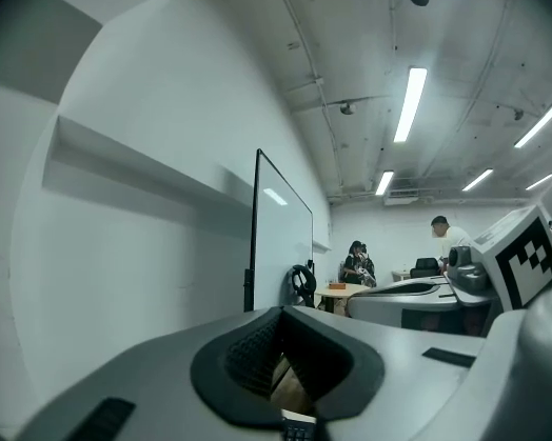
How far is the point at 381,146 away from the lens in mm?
2918

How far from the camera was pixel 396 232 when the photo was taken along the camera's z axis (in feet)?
13.998

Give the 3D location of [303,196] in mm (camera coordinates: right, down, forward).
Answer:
(385, -338, 2177)

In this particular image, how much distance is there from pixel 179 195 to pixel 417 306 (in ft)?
2.646

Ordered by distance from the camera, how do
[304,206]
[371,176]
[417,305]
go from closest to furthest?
[417,305]
[304,206]
[371,176]

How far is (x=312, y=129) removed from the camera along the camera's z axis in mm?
2331

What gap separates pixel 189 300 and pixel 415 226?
587.5 cm

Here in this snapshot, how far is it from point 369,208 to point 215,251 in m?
5.276

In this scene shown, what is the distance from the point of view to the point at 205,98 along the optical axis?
0.623 meters

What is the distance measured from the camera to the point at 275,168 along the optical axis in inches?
36.30

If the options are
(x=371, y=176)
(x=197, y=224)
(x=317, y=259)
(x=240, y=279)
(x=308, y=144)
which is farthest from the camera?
(x=371, y=176)

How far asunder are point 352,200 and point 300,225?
4519 millimetres

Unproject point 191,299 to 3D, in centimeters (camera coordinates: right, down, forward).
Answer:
(-39.8, 36.4, 64.0)

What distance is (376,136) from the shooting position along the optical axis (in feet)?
8.518

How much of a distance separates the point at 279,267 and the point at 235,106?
0.985m

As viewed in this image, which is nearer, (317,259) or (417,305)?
(417,305)

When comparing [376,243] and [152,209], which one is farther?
[376,243]

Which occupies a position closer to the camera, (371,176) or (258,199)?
(258,199)

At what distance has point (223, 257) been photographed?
34.67 inches

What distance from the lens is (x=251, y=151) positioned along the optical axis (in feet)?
3.214

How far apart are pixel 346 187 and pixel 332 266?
2.492 metres

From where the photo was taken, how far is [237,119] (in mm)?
854

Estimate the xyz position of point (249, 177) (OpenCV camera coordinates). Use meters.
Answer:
(-0.159, -0.258, 0.930)
